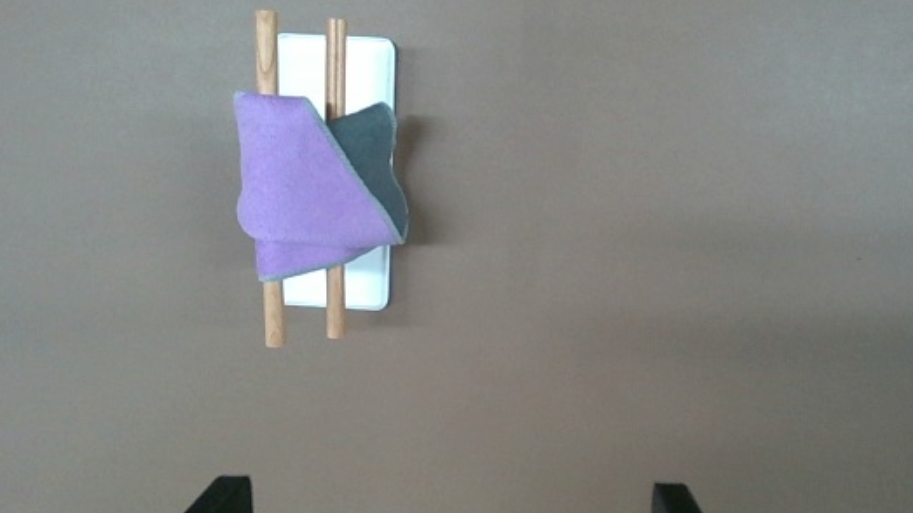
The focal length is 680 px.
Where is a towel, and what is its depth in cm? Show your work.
Pixel: (322, 201)
Edge pixels: (319, 116), (324, 266)
Size in the image = sqrt((324 - 319)**2 + (266 - 116)**2) = 150 px
True size ~ 11.1 cm
Distance from the camera = focal length * true size / size in the image = 680 * 11.1 / 150 = 50.3 cm
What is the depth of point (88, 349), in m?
0.642
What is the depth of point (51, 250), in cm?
62.5
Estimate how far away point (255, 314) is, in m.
0.632
